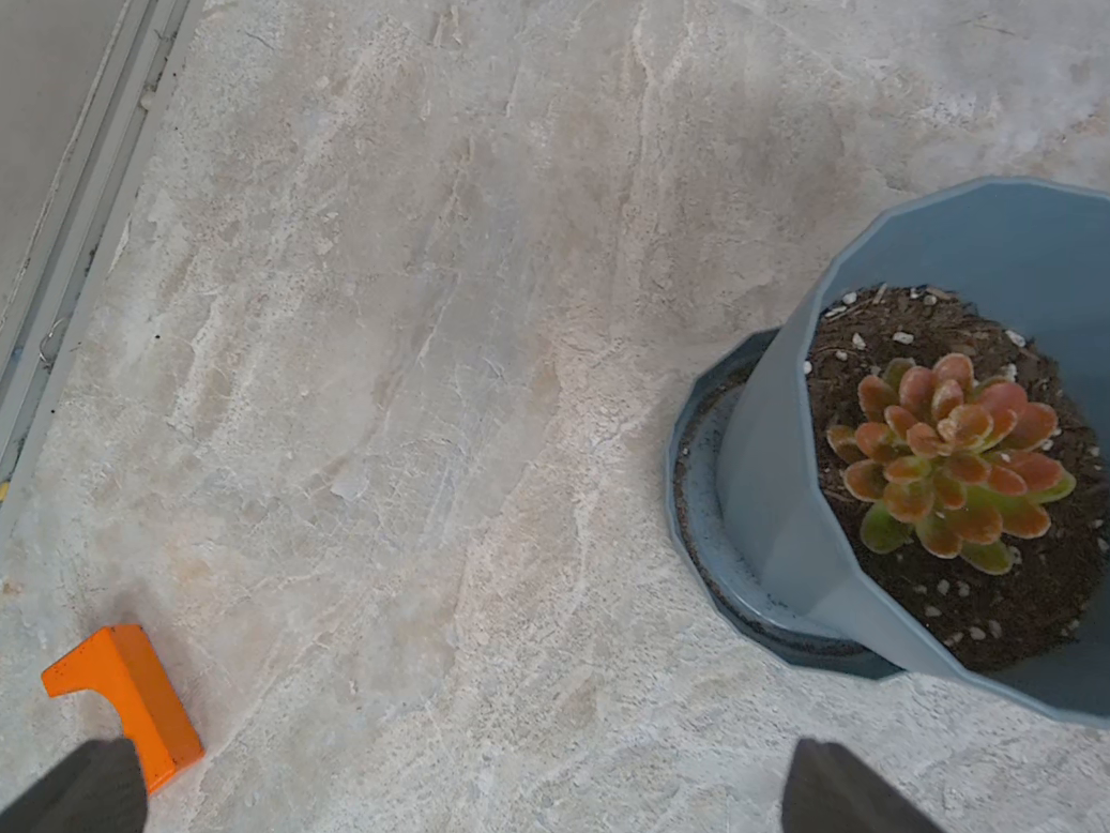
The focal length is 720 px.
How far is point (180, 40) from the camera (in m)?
0.391
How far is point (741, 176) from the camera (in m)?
0.353
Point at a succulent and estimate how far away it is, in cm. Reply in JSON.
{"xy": [953, 472], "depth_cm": 21.7}
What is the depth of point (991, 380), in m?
0.231
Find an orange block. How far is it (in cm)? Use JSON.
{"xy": [110, 664], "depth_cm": 27.2}
